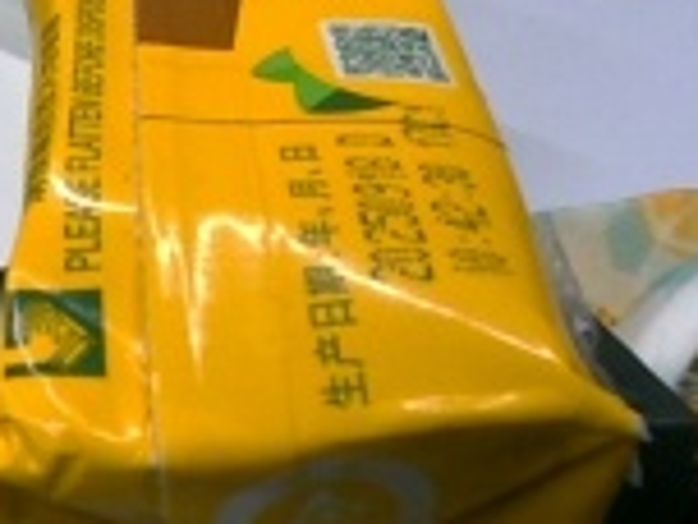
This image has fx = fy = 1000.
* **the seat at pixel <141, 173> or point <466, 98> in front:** Not in the image
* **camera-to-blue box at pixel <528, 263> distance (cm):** Blue box not visible
* **true distance point <658, 268> to the yellow drink box at pixel <287, 360> (cm):** 22.1
